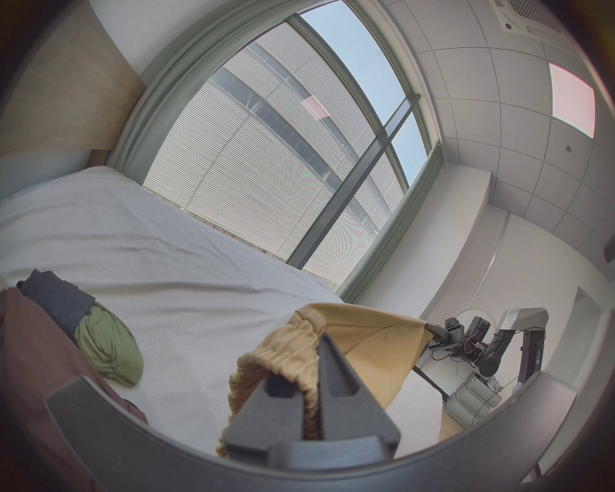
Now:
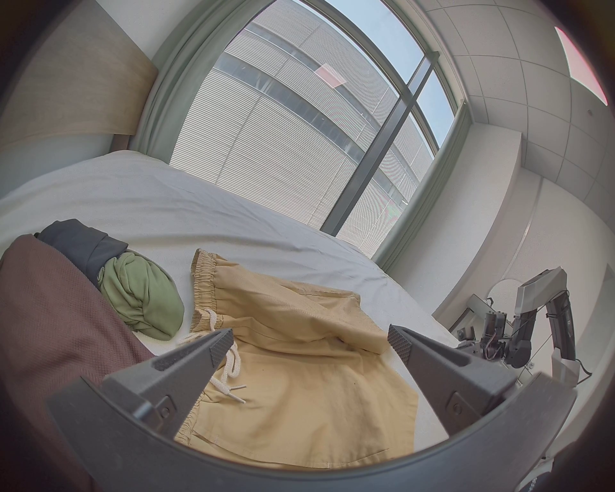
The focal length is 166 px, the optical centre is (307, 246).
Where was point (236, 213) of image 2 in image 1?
[199, 251]
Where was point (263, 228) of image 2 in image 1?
[224, 267]
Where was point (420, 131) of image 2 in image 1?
[393, 168]
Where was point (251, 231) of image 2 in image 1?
[211, 273]
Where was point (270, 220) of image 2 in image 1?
[234, 256]
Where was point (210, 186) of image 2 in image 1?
[179, 215]
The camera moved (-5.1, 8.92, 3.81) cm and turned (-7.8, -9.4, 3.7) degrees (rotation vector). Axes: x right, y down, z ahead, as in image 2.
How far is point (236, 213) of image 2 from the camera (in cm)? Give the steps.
Same point in image 1: (199, 251)
Lens distortion: too large to triangulate
Depth ~ 63.8 cm
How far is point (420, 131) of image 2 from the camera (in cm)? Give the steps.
Same point in image 1: (393, 168)
Lens distortion: too large to triangulate
Depth ~ 141.9 cm
